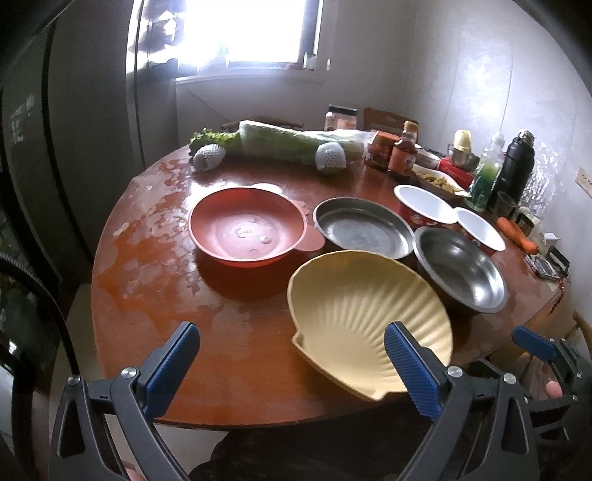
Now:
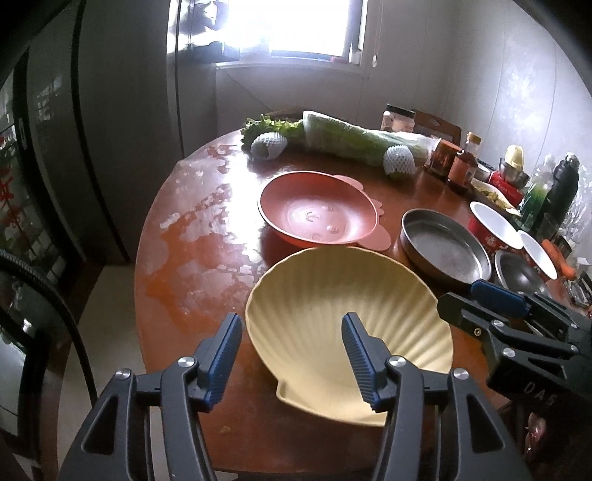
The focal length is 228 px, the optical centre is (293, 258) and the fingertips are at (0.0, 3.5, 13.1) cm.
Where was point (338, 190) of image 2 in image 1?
[263, 201]
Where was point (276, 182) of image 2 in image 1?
[203, 203]
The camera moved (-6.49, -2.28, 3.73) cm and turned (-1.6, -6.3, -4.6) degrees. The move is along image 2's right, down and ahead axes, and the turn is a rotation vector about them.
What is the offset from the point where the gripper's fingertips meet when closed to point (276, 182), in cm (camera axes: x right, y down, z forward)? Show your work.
Match in image 1: (203, 203)
Lens distortion: too large to triangulate
Depth by eye ~ 27.4 cm
Right of the camera ~ -2.2 cm
Down from the camera ~ -9.6 cm
From the fingertips = (right, down, depth) - fingertips = (-2.2, -9.6, 27.4) - (0.0, 3.5, 13.1) = (-2.2, -13.1, 14.3) cm
Between the fingers? no
